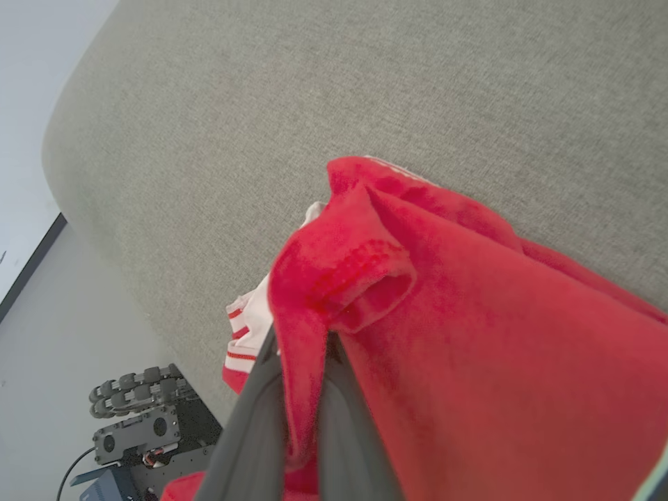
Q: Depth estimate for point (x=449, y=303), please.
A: Around 13.3 cm.
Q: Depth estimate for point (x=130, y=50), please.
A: Around 31.1 cm.
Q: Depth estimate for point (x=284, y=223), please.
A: Around 20.9 cm.
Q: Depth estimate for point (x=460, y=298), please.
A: Around 13.3 cm.
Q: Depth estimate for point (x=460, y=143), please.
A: Around 18.2 cm.
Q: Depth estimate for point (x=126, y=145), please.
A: Around 28.5 cm.
